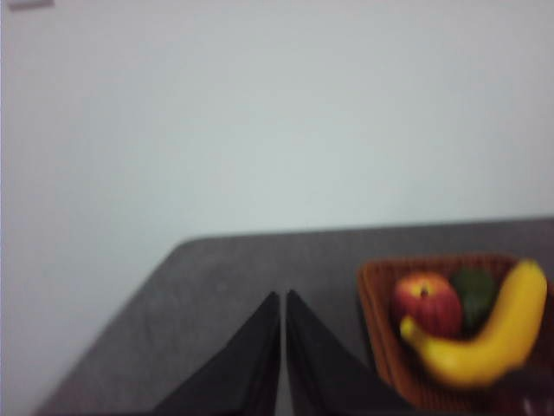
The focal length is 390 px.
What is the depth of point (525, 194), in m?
0.734
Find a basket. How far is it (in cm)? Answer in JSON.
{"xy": [396, 364], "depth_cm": 32.5}
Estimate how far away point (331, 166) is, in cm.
72.3
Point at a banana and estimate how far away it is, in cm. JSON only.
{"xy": [460, 364], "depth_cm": 31.9}
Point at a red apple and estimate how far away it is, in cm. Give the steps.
Position in the image: (424, 295)
Endpoints: (391, 304), (460, 304)
Apparent span = 460 - 391 = 69 px
Real span ~ 6.3 cm
Depth = focal length * real span / apparent span = 390 * 6.3 / 69 = 35.6 cm
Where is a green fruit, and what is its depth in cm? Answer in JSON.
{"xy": [476, 286], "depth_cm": 41.1}
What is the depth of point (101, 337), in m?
0.489
